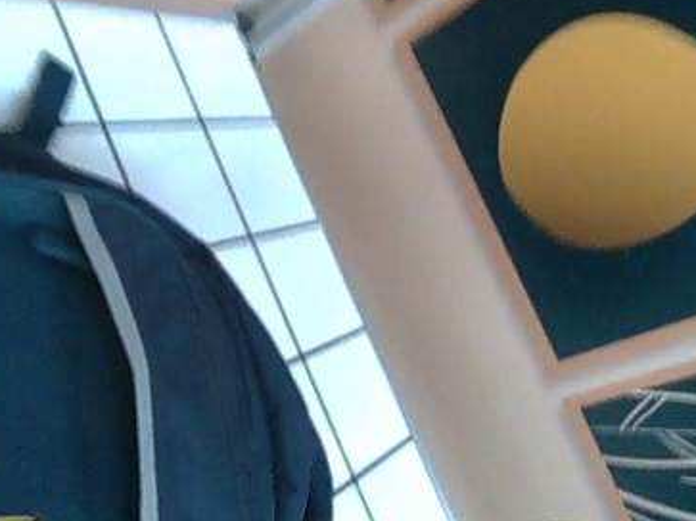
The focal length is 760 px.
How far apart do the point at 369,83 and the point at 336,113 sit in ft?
0.145

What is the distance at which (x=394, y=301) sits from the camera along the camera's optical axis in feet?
2.391

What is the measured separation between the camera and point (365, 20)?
705 mm

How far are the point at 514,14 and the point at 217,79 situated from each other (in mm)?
249

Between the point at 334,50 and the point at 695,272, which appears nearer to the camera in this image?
the point at 695,272

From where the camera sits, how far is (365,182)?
2.396ft

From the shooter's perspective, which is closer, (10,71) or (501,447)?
(10,71)

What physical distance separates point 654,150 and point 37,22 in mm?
461

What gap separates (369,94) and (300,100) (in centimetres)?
7.7

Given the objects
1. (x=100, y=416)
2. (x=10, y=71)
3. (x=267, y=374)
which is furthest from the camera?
(x=10, y=71)

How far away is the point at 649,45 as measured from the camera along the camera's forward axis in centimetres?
59.1

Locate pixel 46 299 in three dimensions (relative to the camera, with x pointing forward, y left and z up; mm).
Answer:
(310, 127, -17)

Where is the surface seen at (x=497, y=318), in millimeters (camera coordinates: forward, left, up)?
(686, -131, -52)

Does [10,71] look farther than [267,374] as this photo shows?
Yes

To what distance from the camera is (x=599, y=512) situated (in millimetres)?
666

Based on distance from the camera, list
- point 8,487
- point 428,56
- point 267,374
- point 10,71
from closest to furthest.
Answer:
point 8,487 → point 267,374 → point 10,71 → point 428,56

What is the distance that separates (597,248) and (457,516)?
0.261 meters

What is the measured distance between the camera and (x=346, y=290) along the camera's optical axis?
2.165 ft

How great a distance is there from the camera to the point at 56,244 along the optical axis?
32.4cm

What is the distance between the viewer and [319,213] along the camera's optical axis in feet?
2.234

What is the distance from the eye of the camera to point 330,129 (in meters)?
0.741

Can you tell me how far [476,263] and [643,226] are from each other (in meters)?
0.140

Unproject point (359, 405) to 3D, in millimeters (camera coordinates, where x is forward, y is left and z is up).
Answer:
(612, -8, -117)
